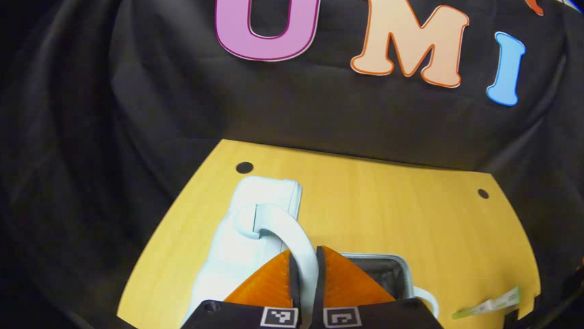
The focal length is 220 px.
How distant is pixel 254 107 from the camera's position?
617mm

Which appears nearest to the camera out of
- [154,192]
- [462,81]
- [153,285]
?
[153,285]

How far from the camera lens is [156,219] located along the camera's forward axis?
0.84 metres

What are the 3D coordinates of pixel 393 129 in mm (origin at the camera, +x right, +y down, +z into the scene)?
(288, -112, 562)

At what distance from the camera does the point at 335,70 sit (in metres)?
0.48

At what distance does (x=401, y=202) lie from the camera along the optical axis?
1.664ft

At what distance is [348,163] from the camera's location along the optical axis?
632 millimetres

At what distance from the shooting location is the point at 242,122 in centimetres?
67.0

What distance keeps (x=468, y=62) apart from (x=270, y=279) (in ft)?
2.11

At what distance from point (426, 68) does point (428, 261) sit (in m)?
0.52

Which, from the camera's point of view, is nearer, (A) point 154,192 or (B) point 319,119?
(B) point 319,119

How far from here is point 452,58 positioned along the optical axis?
366 millimetres

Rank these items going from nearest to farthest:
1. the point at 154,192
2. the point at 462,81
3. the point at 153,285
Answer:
the point at 153,285
the point at 462,81
the point at 154,192

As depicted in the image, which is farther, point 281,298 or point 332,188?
point 332,188

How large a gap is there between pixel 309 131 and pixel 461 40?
532 millimetres

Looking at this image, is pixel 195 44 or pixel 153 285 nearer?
pixel 153 285

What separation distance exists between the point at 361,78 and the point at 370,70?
1.25 inches

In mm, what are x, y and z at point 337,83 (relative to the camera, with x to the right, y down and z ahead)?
(112, -231, 504)

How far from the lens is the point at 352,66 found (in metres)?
0.46

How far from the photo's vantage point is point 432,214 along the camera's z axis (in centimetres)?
46.8

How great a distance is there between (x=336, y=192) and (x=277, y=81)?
36.6cm

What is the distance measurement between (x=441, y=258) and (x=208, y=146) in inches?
32.67

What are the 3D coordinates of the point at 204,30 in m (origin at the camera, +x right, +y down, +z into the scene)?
(-0.248, -0.405, 0.449)
